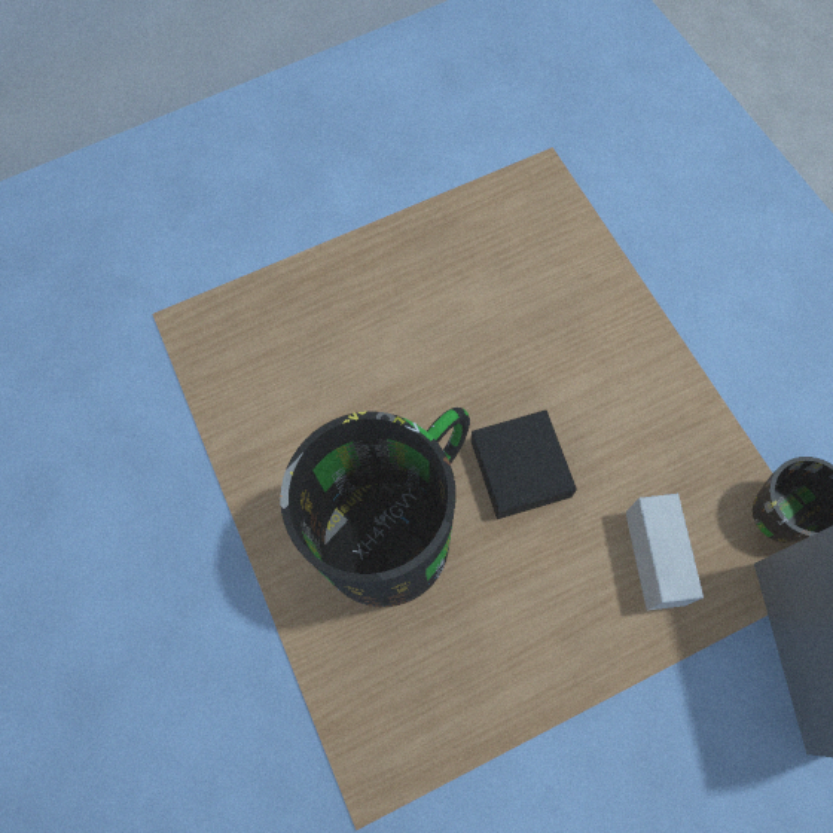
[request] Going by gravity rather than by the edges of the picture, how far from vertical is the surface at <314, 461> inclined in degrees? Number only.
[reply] 1
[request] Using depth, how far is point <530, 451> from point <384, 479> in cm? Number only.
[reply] 10
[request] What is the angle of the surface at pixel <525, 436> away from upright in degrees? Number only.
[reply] 90
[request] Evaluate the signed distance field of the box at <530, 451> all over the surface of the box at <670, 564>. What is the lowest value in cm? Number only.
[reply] 4
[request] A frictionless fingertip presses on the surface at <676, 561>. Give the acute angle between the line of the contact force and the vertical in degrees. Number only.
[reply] 0
